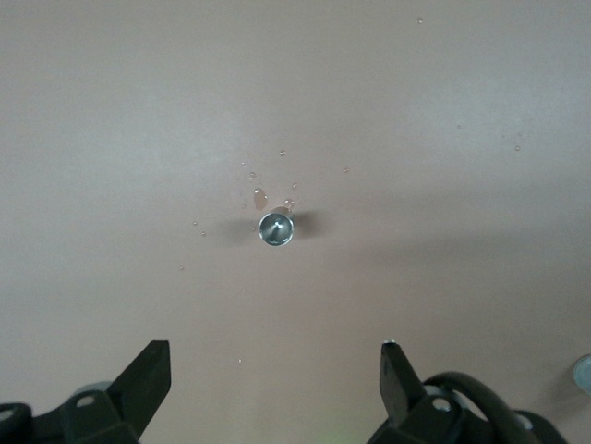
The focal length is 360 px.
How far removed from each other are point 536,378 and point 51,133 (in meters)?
0.968

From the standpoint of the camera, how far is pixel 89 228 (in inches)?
24.56

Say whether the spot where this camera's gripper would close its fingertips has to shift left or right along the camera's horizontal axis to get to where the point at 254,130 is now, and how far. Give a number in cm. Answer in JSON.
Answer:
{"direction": "left", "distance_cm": 6.3}

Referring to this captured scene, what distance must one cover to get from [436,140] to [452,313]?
1.007 feet

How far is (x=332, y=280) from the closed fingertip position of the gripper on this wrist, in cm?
47.7

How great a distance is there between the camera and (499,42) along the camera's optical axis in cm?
57.1

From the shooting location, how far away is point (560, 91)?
581mm

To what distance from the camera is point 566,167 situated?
60.0 cm

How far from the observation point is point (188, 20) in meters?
0.570

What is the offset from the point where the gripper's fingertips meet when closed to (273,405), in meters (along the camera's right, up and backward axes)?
(-0.036, -0.277, -0.509)

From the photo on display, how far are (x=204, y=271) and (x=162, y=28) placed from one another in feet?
1.335

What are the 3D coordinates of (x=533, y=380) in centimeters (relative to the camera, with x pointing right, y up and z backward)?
(43.8, -28.8, -66.1)

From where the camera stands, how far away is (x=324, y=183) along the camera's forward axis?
60.8 centimetres

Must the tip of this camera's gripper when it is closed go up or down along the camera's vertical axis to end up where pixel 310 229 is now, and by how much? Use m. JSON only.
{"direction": "up", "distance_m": 0.056}

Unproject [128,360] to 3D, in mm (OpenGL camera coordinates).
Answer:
(-316, -250, -662)

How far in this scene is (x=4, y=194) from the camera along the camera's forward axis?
61.6cm

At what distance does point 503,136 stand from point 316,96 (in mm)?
320

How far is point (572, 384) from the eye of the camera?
0.661m

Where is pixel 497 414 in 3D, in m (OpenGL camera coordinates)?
(0.056, -0.053, -0.100)

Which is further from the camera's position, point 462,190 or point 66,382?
point 66,382

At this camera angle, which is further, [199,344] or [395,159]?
[199,344]

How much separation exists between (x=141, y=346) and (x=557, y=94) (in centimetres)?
84.1

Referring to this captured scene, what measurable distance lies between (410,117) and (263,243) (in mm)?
325

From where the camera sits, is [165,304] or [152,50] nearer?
[152,50]

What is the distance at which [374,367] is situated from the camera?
0.659 metres
